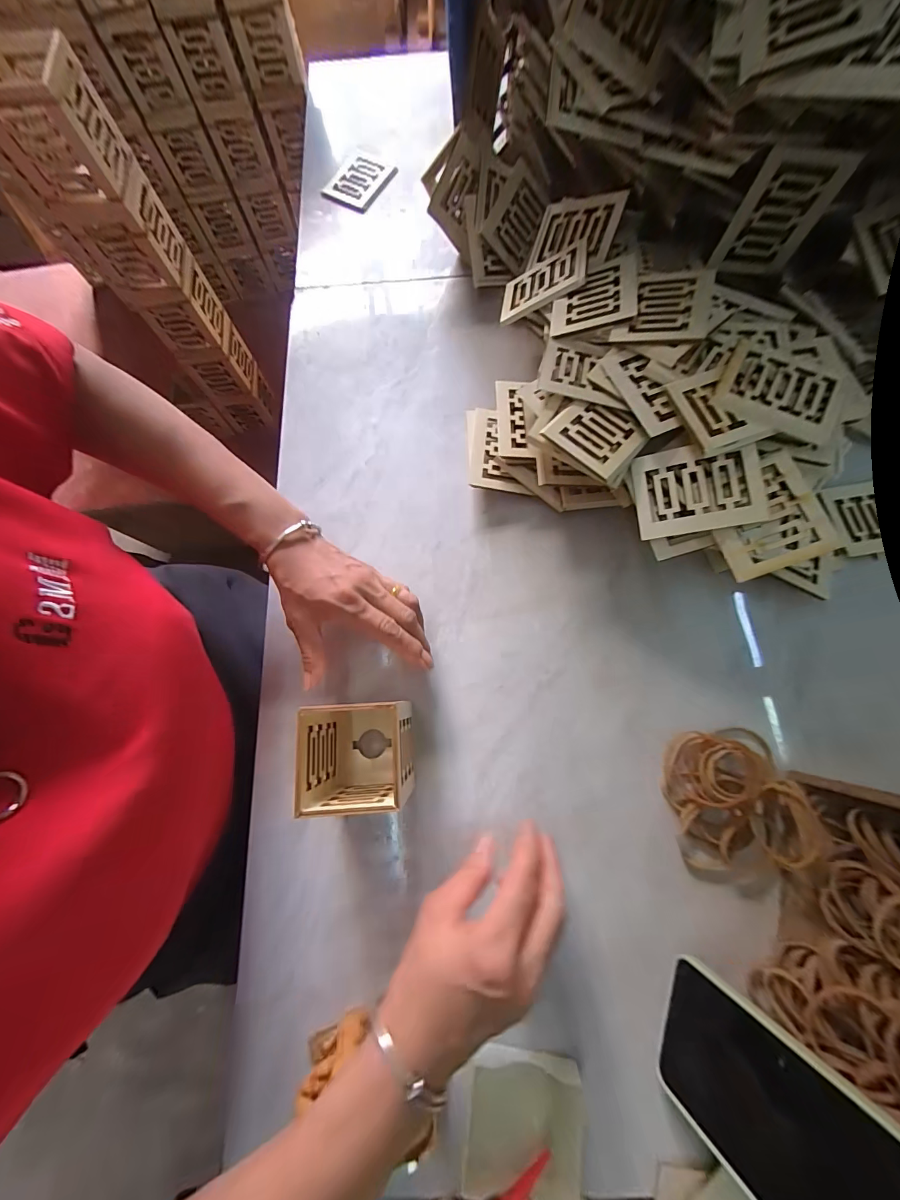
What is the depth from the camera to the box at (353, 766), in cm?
29.5
